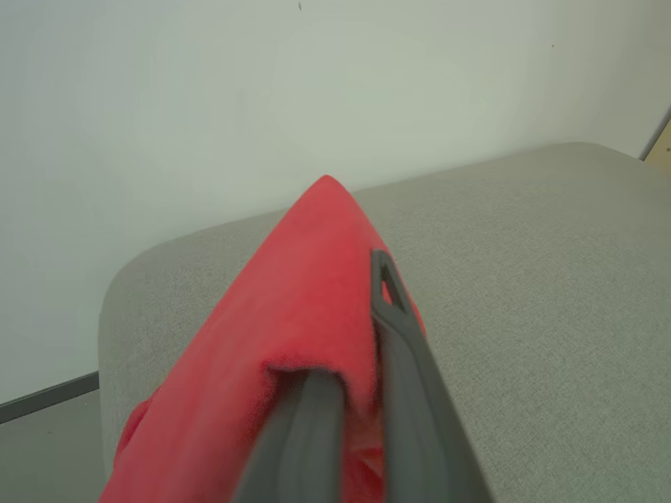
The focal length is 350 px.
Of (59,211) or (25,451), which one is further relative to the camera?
(25,451)

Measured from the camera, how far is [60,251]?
0.466m

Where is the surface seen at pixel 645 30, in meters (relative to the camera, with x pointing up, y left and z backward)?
(0.412, -0.577, -0.585)

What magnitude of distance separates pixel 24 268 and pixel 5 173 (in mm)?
151

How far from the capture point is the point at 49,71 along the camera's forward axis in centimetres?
32.6

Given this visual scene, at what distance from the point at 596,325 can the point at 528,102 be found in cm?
44.3

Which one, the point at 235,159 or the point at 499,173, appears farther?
the point at 499,173

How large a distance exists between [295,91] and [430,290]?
0.298 metres

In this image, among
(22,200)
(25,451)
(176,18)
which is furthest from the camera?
(25,451)

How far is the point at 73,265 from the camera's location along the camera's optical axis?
0.488m

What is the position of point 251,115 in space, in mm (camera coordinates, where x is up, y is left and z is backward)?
(174, 105, -439)

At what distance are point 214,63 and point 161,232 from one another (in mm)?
250

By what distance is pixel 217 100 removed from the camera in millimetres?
409

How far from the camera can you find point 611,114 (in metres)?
0.720

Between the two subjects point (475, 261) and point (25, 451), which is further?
point (25, 451)

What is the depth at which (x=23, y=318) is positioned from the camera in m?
0.514

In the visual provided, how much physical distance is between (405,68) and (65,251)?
20.97 inches

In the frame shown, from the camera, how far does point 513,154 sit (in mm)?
680

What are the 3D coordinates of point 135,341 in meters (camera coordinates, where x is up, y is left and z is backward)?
(-0.074, 0.165, -0.286)

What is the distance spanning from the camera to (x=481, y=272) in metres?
0.389

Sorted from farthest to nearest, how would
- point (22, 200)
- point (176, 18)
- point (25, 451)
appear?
point (25, 451), point (22, 200), point (176, 18)

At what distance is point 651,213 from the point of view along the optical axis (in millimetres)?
508

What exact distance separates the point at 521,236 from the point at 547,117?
359mm
